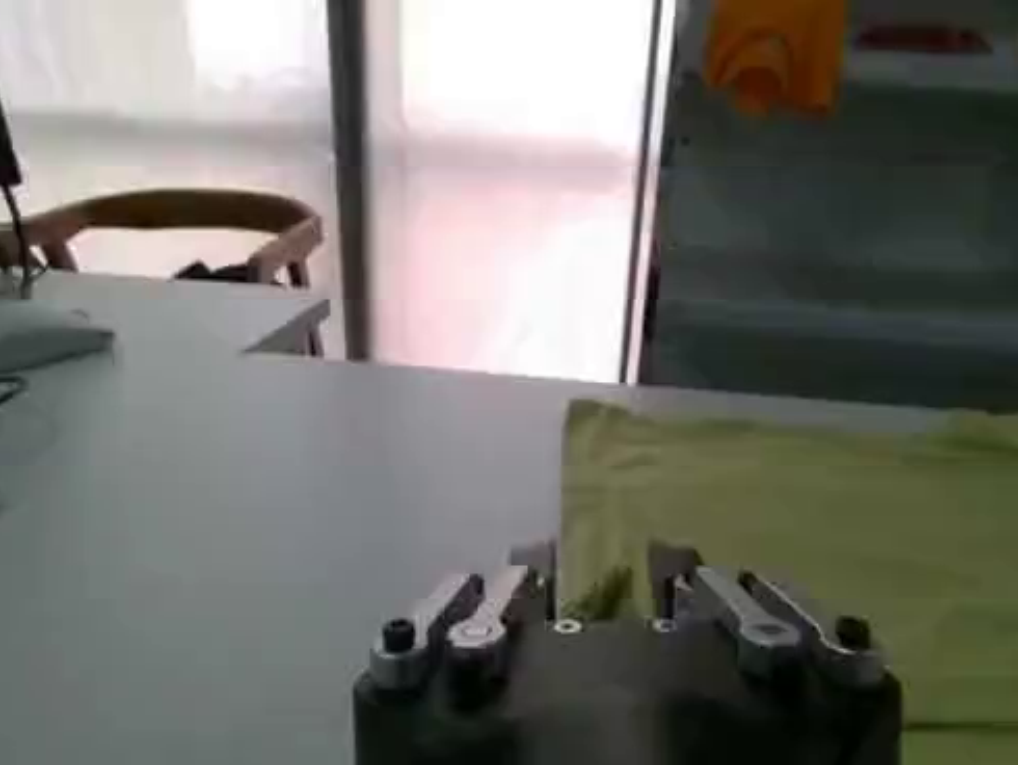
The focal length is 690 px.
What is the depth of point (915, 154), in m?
1.312
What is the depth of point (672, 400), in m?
0.529
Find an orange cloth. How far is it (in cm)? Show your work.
Position in the image: (775, 38)
Edges: (707, 57), (840, 57)
Size in the image = 840 - 707 = 133 px
Real size ≈ 17.9 cm
Distance from the camera = focal length · real size / size in the image = 690 · 17.9 / 133 = 92.9 cm
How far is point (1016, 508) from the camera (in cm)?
40.1
